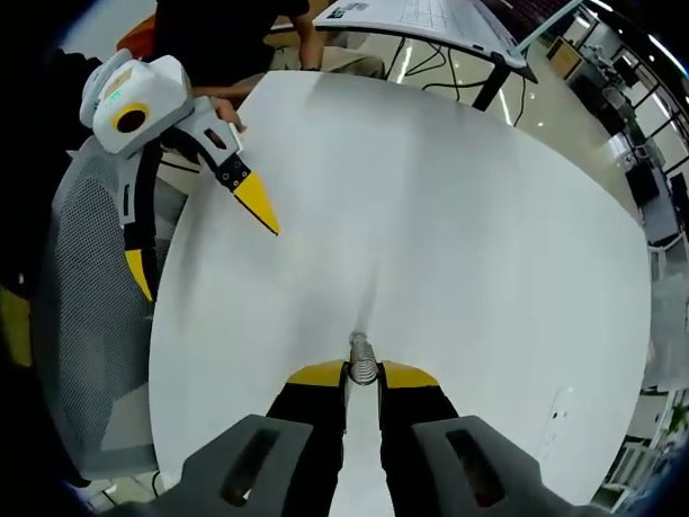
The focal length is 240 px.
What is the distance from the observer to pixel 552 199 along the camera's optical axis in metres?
0.278

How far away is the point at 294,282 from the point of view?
0.784 feet

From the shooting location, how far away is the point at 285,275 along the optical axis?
24.0 centimetres

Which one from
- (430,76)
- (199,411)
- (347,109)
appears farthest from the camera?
(430,76)

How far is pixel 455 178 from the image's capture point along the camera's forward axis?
0.275 metres

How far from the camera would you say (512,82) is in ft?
4.848

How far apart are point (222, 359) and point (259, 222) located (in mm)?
158

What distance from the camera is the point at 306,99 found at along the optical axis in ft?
0.996

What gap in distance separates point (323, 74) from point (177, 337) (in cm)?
44.9

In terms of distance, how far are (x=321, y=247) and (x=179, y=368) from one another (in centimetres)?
22.7

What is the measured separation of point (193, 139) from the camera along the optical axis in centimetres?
14.2

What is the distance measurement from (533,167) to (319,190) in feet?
1.180

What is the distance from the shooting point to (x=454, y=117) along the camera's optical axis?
1.001ft

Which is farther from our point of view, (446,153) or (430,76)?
(430,76)

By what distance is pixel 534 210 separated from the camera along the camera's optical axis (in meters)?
0.270

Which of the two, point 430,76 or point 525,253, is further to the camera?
point 430,76

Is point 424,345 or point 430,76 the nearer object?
point 424,345

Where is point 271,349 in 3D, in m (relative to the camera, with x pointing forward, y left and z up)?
(0.222, 0.074, -0.092)

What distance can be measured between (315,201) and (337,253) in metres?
0.066

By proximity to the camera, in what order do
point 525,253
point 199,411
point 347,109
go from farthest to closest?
point 347,109, point 525,253, point 199,411

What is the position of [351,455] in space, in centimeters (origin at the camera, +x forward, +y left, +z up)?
(19.4, -0.4, -21.4)

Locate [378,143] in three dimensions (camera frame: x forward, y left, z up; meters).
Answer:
(0.283, -0.043, 0.150)

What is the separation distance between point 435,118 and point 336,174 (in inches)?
7.42
